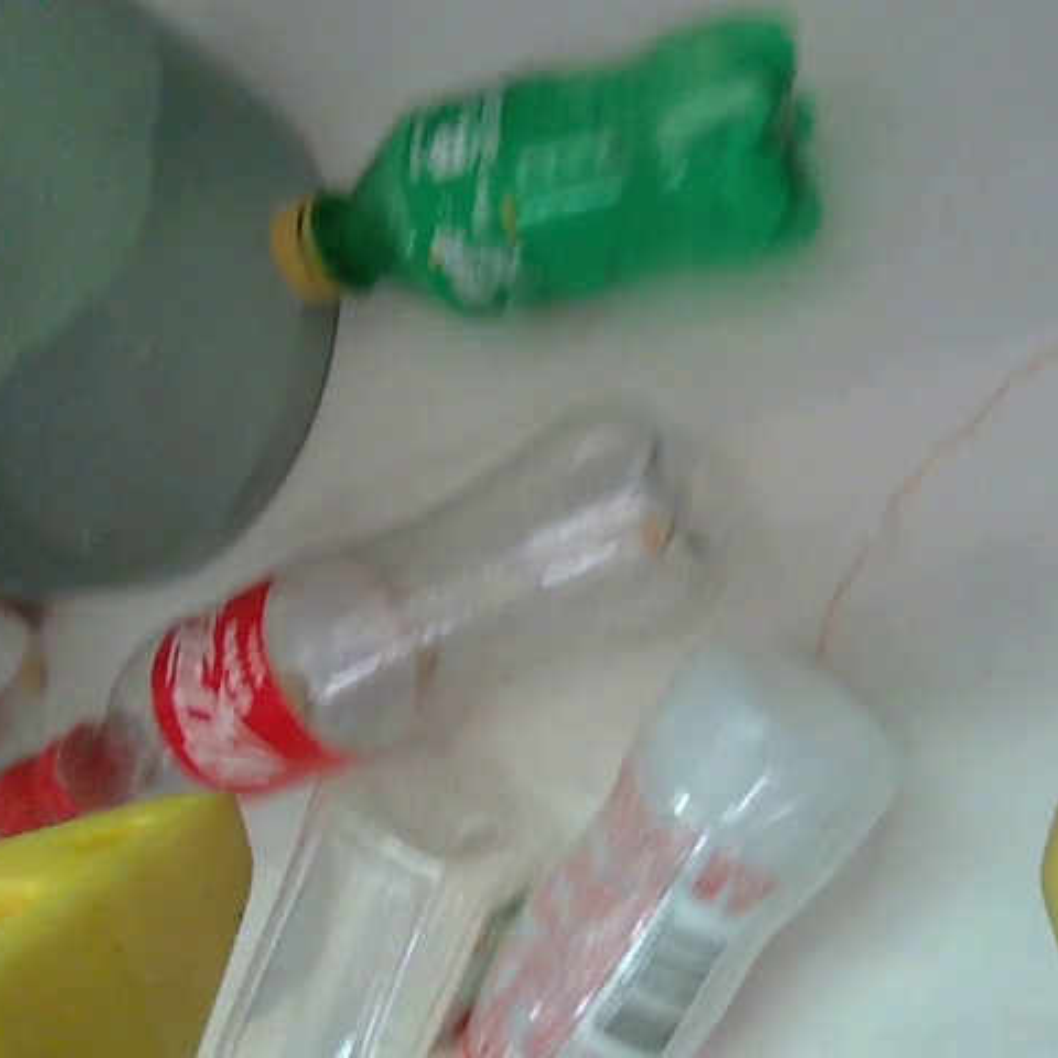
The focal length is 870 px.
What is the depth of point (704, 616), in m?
0.246
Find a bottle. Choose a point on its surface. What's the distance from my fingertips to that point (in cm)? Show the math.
Where the fingertips would meet: pixel (647, 838), depth ≈ 9.4 cm
Bottle: pixel (554, 186), depth ≈ 21.2 cm
Ahead = object depth − fingertip depth = 21.2 − 9.4 = 11.8 cm
Right of the fingertips ≈ -2.1 cm
Down from the fingertips ≈ -11.8 cm
Distance = √(ahead² + right² + down²) = √(11.8² + (-2.1)² + (-11.8)²) = 16.8 cm
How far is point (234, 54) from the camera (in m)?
0.335
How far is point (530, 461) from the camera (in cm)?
23.5
